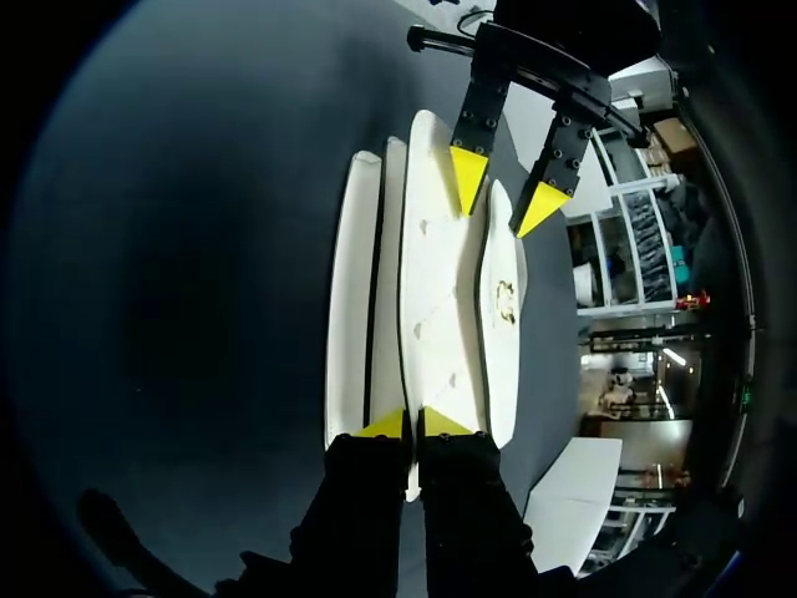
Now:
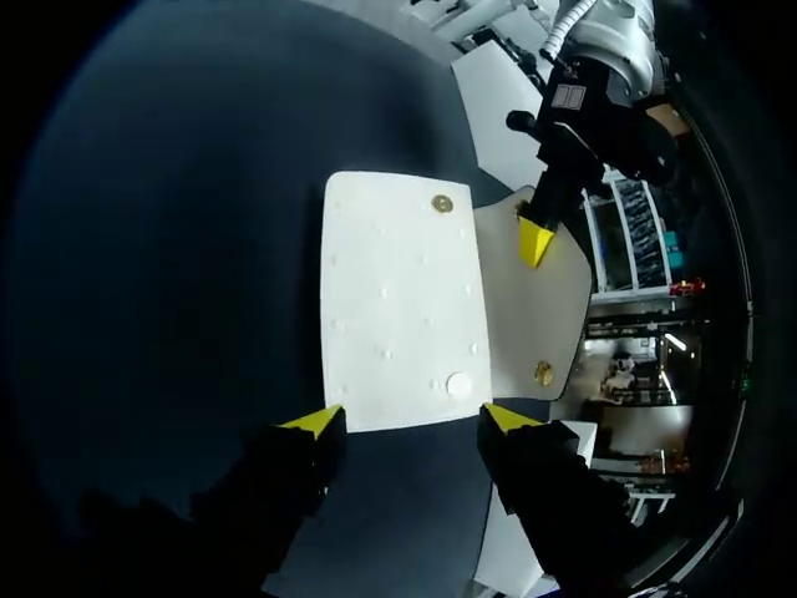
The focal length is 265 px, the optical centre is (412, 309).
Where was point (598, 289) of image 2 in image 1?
[604, 303]
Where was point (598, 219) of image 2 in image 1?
[604, 233]
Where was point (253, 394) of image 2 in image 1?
[258, 428]
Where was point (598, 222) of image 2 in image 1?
[604, 235]
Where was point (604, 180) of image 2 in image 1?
[611, 192]
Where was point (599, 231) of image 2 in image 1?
[605, 244]
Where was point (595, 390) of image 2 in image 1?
[593, 405]
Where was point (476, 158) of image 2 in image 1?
[516, 152]
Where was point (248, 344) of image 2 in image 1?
[252, 349]
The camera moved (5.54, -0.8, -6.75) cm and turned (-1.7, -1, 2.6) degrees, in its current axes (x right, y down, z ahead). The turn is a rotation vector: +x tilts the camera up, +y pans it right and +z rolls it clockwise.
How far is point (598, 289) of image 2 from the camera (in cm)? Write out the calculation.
In image 1: (604, 303)
Lens distortion: too large to triangulate
Estimated depth ≈ 200.1 cm
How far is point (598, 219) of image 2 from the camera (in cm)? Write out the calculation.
In image 1: (604, 233)
Lens distortion: too large to triangulate
Estimated depth ≈ 221.9 cm
